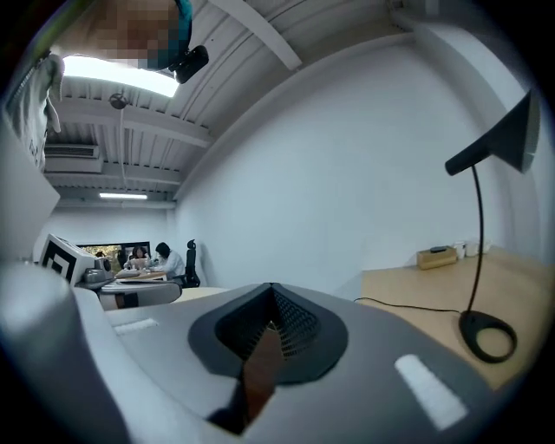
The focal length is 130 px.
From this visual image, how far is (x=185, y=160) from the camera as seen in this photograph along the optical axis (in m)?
2.378

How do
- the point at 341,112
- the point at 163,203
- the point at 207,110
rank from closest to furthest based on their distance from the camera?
the point at 341,112, the point at 207,110, the point at 163,203

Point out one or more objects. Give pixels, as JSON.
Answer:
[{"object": "distant desk", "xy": [153, 276]}]

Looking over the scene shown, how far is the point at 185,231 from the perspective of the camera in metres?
2.738

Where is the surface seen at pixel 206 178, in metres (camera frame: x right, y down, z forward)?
(-1.161, -0.702, 2.025)

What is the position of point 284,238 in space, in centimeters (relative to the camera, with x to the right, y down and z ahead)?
(7.8, 16.6, 116.0)

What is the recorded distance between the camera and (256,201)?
53.32 inches

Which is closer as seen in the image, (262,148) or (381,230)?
(381,230)

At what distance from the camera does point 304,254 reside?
3.409ft

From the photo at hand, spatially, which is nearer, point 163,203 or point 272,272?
point 272,272

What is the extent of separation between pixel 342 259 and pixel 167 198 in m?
4.580

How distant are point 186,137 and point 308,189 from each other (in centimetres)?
189.7

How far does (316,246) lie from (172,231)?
162.21 inches

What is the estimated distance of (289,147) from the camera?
1.099 metres

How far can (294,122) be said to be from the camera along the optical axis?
1.052 metres

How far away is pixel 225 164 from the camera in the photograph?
1.687 m

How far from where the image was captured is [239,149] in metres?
1.511

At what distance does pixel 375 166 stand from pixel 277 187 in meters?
0.798
